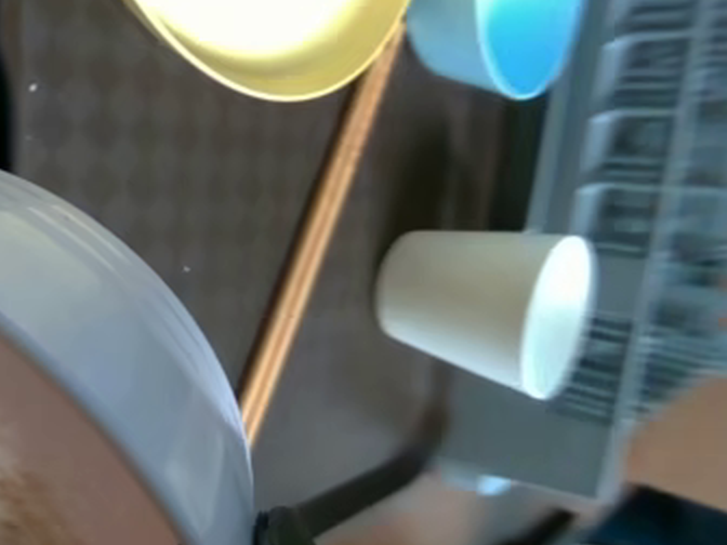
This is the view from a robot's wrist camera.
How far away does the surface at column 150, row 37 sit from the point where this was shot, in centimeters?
22.3 cm.
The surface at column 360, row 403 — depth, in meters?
0.375 m.
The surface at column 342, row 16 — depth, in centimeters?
29.4 cm.
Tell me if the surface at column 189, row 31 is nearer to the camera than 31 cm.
Yep.
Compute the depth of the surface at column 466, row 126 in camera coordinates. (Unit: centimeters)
41.1 cm.
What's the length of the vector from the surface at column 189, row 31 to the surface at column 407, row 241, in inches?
6.7 in.
